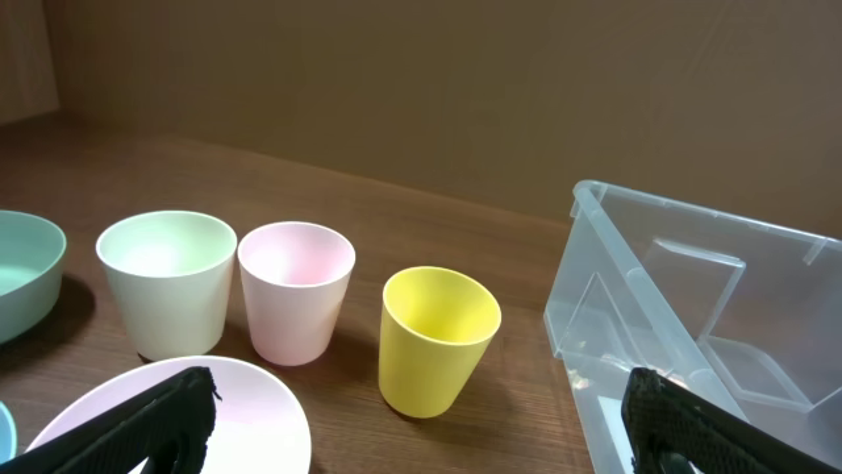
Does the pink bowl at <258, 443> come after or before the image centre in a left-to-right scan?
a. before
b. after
a. before
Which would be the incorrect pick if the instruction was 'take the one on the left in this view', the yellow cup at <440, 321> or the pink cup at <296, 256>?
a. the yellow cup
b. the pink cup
a. the yellow cup
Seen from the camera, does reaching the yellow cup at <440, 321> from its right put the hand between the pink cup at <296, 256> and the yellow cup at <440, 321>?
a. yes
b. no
b. no
